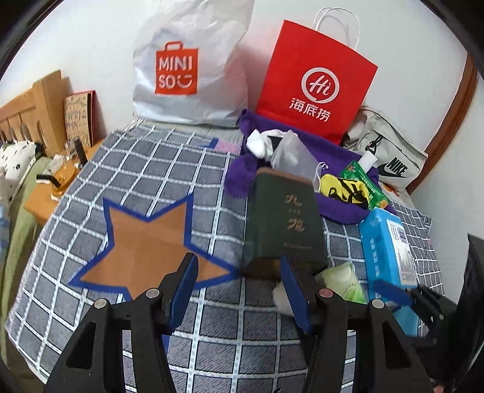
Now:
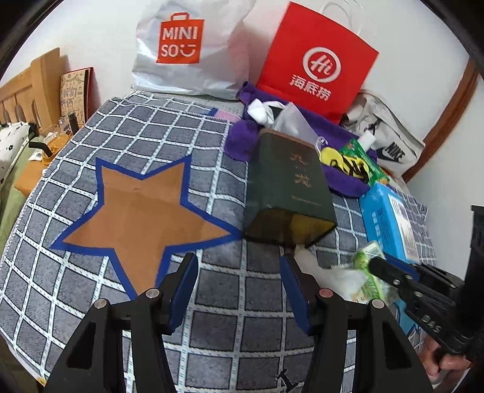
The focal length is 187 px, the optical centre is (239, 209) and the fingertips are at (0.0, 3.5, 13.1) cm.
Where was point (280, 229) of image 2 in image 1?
[276, 267]
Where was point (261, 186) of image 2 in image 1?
[257, 231]
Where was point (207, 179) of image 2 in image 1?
[209, 219]
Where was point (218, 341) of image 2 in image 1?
[220, 365]
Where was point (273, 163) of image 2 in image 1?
[268, 207]
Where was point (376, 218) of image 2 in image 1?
[374, 244]
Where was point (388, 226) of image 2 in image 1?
[385, 253]
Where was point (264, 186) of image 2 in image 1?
[260, 231]
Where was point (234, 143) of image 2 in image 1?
[233, 182]
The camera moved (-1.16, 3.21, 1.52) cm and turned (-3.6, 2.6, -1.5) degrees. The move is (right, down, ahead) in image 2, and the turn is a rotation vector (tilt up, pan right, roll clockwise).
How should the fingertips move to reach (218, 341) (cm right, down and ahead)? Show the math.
Match in image 1: (220, 365)
Lens distortion: too large to triangulate
Depth ~ 12.5 cm
Right of the camera ~ -1.7 cm
Down from the camera ~ 10.8 cm
Offset = (right, down, depth) - fingertips = (-1.7, 10.8, 12.5) - (0.0, 3.5, 13.1) = (-1.7, 7.3, -0.6) cm
Between the fingers? no
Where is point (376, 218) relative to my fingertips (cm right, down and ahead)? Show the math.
Match in image 1: (374, 244)
Lens distortion: significant, but it mostly cancels in the depth
With the camera's turn undone = (374, 244) rotated by (3.6, -2.6, 1.5) degrees = (359, 234)
Disparity in x = 359 - 376 = -17 px
Pixels from centre = 359 - 239 = 120 px
Depth = (focal length * move right - pixels from centre * move ahead) / disparity = (187 * (-1.16) - 120 * 1.52) / (-17) = (-216.92 - 182.4) / (-17) = -399.32 / (-17) = 23.5 cm
Right of the camera ~ 21.6 cm
Down from the camera ~ 1.3 cm
Offset = (right, down, depth) - fingertips = (21.6, 1.3, 23.5) - (0.0, 3.5, 13.1) = (21.6, -2.2, 10.4) cm
Between the fingers? no
